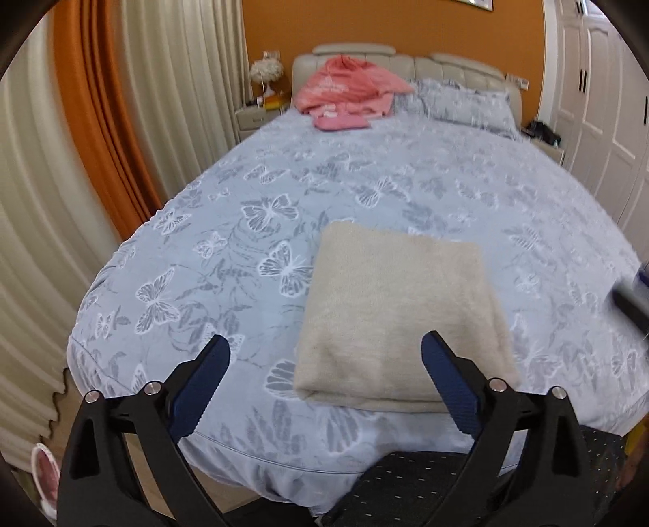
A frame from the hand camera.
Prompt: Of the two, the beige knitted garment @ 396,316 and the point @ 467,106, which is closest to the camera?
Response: The beige knitted garment

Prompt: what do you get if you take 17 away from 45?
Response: 45 minus 17 is 28.

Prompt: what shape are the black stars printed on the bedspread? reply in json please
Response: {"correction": "the bedspread doesn't have black stars, it has white and grey butterflies and leaves on a pale background"}

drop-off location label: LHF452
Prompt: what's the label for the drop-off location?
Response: it's LHF452

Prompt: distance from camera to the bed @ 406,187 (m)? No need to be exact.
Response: 0.58 metres

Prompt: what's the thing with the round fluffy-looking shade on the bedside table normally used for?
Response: lighting up the room

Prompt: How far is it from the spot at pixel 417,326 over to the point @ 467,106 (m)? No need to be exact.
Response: 1.56 metres

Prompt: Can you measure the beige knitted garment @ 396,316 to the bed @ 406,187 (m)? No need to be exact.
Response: 0.43 metres

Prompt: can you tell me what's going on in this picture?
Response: a gripper's two dark jaws reach toward a folded beige knit item on a big bed, with a crumpled pink cloth near the headboard and curtains to the left.

